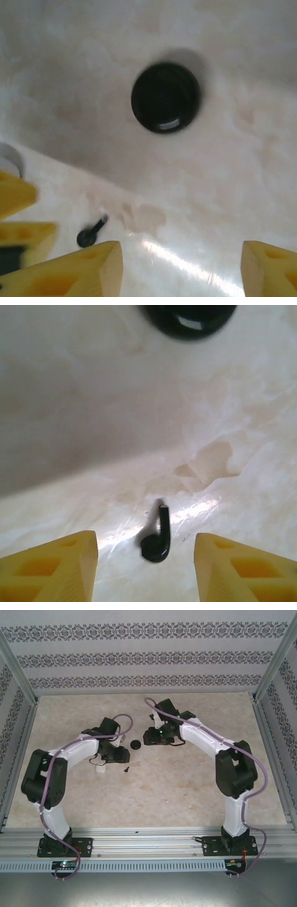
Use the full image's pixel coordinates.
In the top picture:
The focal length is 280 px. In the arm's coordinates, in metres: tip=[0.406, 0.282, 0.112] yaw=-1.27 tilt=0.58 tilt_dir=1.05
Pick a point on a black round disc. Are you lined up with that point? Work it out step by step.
Black round disc: pixel (165, 98)
Spot straight below the gripper: (241, 198)
Error right in the picture ~ -0.045 m
Error up in the picture ~ 0.066 m
Picture right, in the arm's axes = (cos(yaw), sin(yaw)) = (cos(-1.27), sin(-1.27)) = (0.296, -0.955)
Picture up, in the arm's axes = (-sin(yaw), cos(yaw)) = (0.955, 0.296)
Move = error right * picture right + error up * picture up = -0.045 * (0.296, -0.955) + 0.066 * (0.955, 0.296) = (0.050, 0.063) m
Target = tip + move = (0.406, 0.282) + (0.050, 0.063) = (0.456, 0.345) m
Distance to move = sqrt(0.050**2 + 0.063**2) = 0.080 m
Lined up (within 0.02 m)? 0.080 >= 0.02, so no
